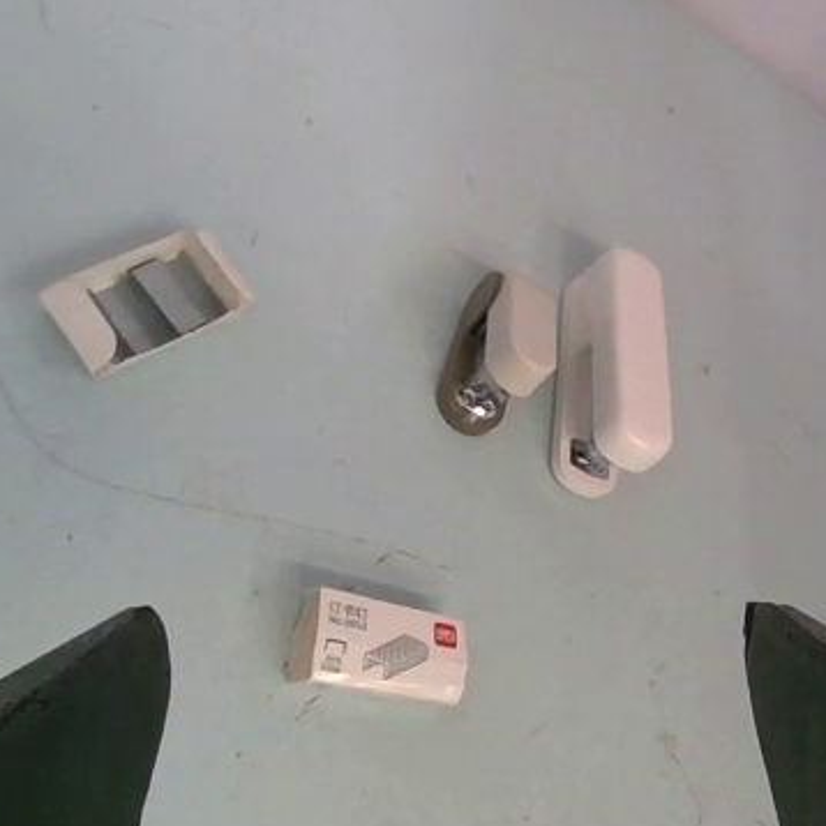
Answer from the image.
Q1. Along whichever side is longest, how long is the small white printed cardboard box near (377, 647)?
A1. It's about 5.7 cm long.

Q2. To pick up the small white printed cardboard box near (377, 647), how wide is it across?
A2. 2.8 cm wide.

